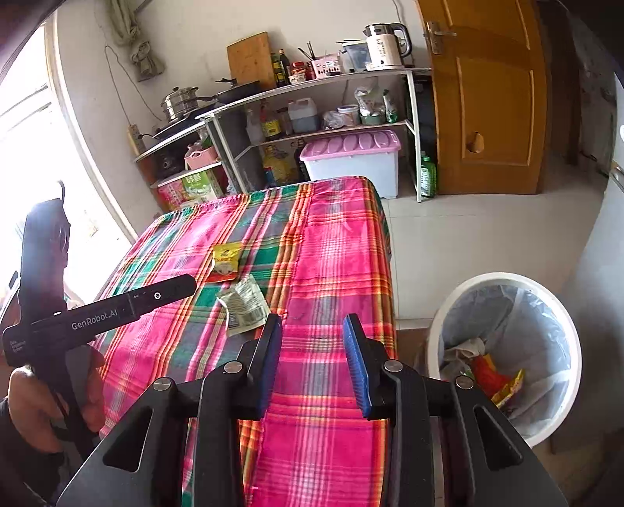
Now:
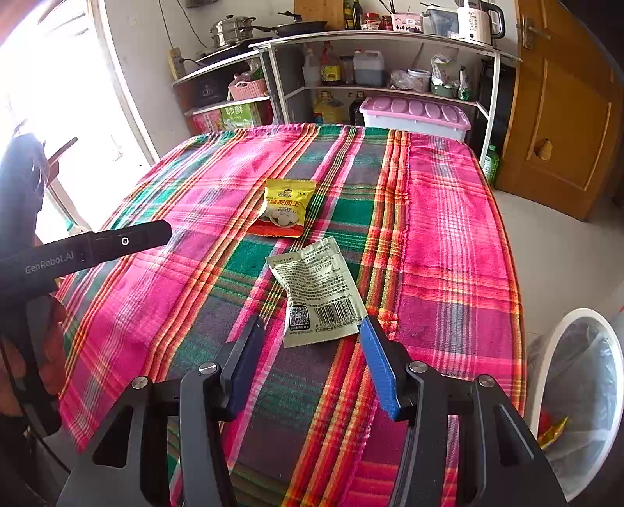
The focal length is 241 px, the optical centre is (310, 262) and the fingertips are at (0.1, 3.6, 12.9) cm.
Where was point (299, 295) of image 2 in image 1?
[233, 310]
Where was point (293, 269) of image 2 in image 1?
[231, 297]
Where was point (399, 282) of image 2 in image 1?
[289, 291]
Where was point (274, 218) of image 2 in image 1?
[219, 271]
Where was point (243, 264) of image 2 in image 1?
[205, 300]
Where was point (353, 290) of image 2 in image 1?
[263, 302]
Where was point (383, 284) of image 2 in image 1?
[280, 295]
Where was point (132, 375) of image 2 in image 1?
[147, 378]
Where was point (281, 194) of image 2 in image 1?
[222, 254]
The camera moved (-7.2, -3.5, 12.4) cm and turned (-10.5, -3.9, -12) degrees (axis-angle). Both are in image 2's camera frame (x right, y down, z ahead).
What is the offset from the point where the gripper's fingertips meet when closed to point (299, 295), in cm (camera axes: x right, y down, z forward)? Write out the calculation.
Same point in image 1: (233, 310)
Lens distortion: too large to triangulate
Depth: about 16.5 cm
Right of the camera = (x - centre x) * depth / focal length = (299 - 310) * 16.5 / 241 = -0.8 cm
Down from the camera = (y - centre y) * depth / focal length = (295 - 262) * 16.5 / 241 = 2.3 cm
From the fingertips = (right, down, depth) - fingertips = (-0.8, 2.3, 16.5) - (0.1, 3.6, 12.9) = (-0.9, -1.3, 3.6) cm
Would closing now pinch that exact spot? no
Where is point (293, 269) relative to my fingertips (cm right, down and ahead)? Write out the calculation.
Same point in image 1: (231, 297)
Lens distortion: too large to triangulate
Depth: about 18.0 cm
Right of the camera = (x - centre x) * depth / focal length = (293 - 310) * 18.0 / 241 = -1.3 cm
Down from the camera = (y - centre y) * depth / focal length = (269 - 262) * 18.0 / 241 = 0.5 cm
From the fingertips = (right, down, depth) - fingertips = (-1.3, 0.5, 18.0) - (0.1, 3.6, 12.9) = (-1.4, -3.1, 5.1) cm
Would closing now pinch that exact spot? no
